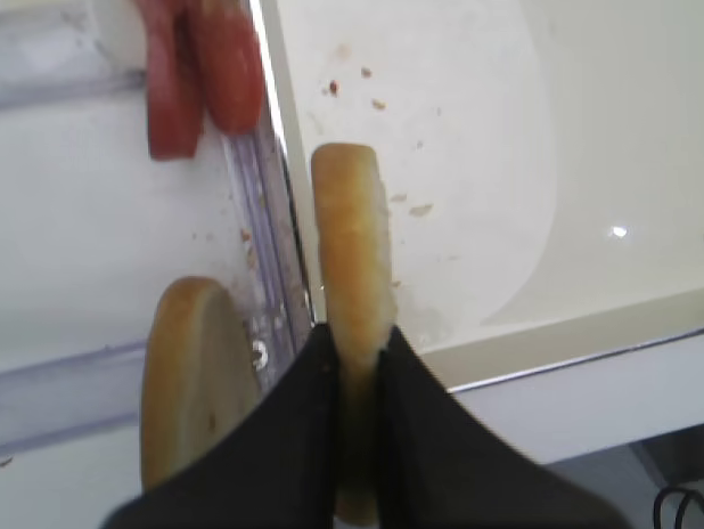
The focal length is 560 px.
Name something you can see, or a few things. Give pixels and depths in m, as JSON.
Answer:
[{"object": "long cream tray", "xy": [476, 160], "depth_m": 0.247}]

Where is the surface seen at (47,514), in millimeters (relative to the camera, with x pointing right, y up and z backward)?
(-133, -109, -252)

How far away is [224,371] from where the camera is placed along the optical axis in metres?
0.189

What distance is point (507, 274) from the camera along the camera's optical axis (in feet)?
0.854

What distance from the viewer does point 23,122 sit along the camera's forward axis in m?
0.219

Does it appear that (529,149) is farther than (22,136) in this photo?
Yes

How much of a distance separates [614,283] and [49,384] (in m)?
0.258

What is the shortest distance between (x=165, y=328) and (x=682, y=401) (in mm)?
262

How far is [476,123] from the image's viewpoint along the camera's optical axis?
0.243m

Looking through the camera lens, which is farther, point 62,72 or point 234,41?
point 62,72

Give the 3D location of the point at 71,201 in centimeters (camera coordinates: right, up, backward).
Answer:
(-11.4, 2.6, -22.7)

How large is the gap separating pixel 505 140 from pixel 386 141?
0.054 m

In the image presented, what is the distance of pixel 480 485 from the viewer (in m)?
0.062

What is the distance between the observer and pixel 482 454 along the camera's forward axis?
0.070 m

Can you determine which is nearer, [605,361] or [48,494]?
[48,494]

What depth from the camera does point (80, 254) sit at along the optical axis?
0.232m

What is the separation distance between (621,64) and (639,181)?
0.054 metres

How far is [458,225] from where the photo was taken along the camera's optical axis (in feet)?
0.827
